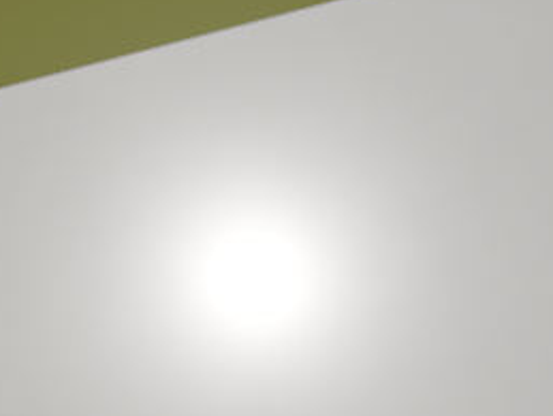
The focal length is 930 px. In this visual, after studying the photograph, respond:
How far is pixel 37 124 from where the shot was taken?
0.208 meters

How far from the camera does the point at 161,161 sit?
202mm

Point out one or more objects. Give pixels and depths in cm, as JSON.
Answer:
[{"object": "box", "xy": [509, 327], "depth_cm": 18.2}]

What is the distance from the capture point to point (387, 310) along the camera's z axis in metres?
0.187

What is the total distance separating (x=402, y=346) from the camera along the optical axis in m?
0.186

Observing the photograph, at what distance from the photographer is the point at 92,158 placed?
0.672 ft
